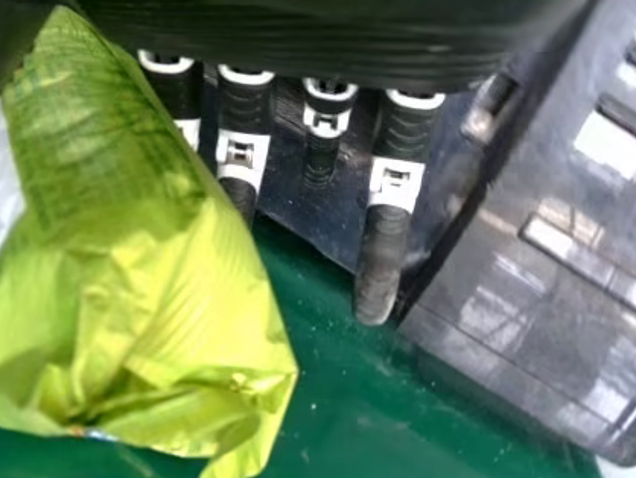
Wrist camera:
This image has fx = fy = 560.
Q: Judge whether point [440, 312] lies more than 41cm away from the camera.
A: Nope
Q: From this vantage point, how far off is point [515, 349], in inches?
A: ~7in
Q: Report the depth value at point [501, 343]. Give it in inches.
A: ~7in
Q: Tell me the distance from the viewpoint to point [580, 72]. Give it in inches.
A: ~6in
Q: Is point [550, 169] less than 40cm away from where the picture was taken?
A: Yep
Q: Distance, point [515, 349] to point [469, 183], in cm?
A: ~6cm
